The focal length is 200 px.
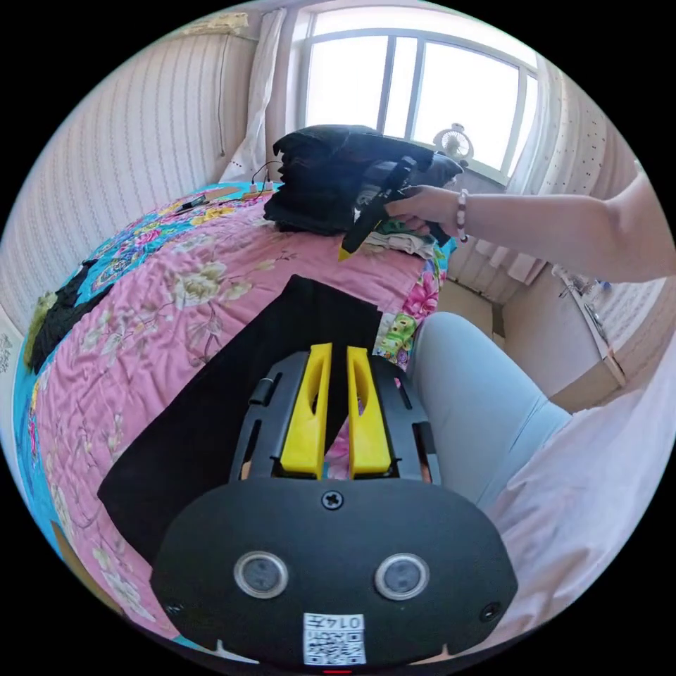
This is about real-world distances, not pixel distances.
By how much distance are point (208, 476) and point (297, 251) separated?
519 mm

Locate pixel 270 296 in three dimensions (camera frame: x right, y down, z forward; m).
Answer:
(-0.141, -0.098, 0.376)

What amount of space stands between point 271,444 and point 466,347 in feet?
1.136

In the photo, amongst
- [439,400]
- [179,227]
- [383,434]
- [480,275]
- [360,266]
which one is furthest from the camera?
[480,275]

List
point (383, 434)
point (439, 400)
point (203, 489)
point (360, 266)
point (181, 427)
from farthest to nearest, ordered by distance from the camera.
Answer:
point (360, 266) > point (439, 400) > point (181, 427) > point (203, 489) > point (383, 434)

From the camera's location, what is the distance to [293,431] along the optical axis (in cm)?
7.1

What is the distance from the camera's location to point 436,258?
0.566 m

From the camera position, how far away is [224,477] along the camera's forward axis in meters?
0.192

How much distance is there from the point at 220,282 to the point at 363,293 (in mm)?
335

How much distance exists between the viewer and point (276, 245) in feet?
1.686

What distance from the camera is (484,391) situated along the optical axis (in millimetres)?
239

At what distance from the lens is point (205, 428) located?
0.225 m

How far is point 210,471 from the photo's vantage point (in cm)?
19.2

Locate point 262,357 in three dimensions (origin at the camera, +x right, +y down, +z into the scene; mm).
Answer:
(-124, 19, 298)

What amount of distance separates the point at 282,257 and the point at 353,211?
0.288 metres

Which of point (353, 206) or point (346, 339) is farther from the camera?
point (353, 206)

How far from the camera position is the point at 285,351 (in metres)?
0.307

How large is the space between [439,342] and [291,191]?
1.921 feet

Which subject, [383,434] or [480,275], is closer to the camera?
[383,434]

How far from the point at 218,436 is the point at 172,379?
139 mm

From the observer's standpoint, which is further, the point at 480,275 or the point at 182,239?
the point at 480,275

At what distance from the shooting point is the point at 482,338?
1.032ft

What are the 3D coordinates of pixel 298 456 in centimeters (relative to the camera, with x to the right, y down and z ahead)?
(-1.5, 3.9, 6.3)
